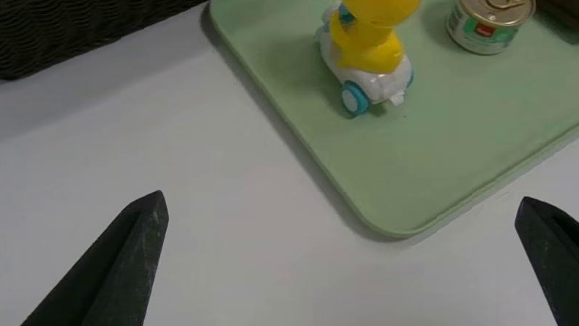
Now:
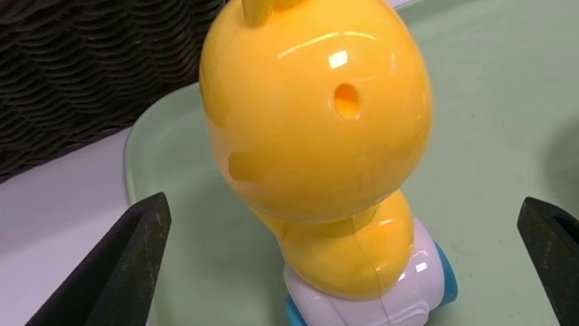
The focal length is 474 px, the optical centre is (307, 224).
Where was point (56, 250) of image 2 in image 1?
[175, 74]
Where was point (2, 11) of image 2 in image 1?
out of view
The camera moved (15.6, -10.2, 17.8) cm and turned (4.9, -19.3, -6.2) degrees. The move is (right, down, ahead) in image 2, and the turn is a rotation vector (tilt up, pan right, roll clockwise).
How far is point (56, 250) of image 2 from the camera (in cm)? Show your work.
In image 1: (175, 74)
Lens distortion: small
With the camera's turn undone = (175, 74) rotated by (-4.9, 19.3, 6.2) degrees = (353, 117)
Parallax in x = 353 - 56 = 297 px
Pixels from centre = 353 - 307 = 46 px
Depth = (focal length * move right - pixels from centre * move ahead) / parallax = (474 * 15.6 - 46 * 17.8) / 297 = (7394.4 - 818.8) / 297 = 6575.6 / 297 = 22.1 cm
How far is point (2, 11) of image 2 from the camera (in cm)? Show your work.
In image 1: out of view, so can't triangulate
Depth by eye ~ 15.2 cm
